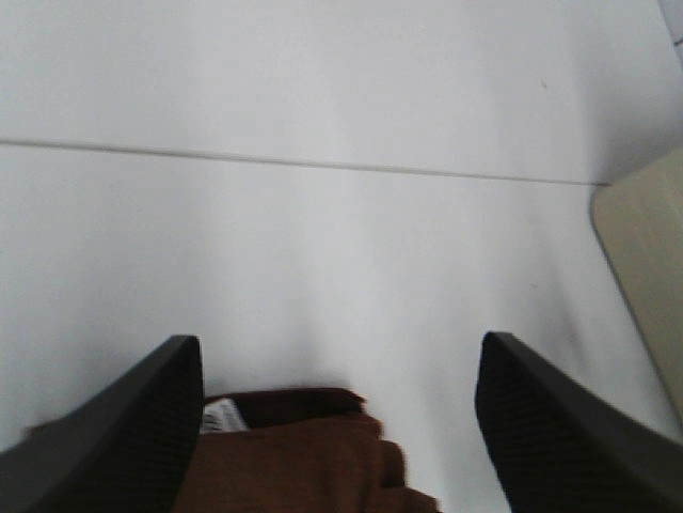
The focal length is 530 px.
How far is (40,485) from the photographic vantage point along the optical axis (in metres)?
0.064

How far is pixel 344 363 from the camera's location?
311mm

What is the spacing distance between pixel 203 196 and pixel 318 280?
84 millimetres

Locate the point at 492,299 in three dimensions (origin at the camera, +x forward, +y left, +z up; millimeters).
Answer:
(382, -111, -48)

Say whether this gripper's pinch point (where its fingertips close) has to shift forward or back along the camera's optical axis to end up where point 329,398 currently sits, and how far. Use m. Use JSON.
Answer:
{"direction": "forward", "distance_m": 0.162}

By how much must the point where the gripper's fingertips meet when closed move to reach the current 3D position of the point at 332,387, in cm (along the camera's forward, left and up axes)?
(18.2, 0.4, -5.7)

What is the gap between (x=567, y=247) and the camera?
43.7 cm

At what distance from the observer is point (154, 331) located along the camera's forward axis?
0.267 metres

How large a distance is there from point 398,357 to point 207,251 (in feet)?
0.441

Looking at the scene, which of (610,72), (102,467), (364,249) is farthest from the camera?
(610,72)

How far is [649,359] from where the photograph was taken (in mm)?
444

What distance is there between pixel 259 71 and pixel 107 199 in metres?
0.129

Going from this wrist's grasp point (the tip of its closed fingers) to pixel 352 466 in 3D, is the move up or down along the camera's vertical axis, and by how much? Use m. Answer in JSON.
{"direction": "down", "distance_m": 0.079}

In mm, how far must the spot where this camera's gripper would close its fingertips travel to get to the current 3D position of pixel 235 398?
163

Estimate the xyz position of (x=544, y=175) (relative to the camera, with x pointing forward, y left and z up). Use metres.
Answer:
(0.451, -0.175, 0.049)

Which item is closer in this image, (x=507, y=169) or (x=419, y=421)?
(x=419, y=421)

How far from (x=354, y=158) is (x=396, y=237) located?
6.1cm

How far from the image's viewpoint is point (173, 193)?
29.4 centimetres

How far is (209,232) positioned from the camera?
296 mm

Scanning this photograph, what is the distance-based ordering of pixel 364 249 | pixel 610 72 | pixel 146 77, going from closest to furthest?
pixel 146 77, pixel 364 249, pixel 610 72

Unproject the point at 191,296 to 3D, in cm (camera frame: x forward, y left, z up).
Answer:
(28.1, 7.9, -3.4)

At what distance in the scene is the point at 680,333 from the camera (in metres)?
0.416

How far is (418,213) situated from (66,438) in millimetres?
315

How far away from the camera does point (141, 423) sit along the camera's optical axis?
87 mm

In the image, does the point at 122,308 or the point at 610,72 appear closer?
the point at 122,308

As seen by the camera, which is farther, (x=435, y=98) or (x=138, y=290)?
(x=435, y=98)

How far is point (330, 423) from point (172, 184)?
6.08 inches
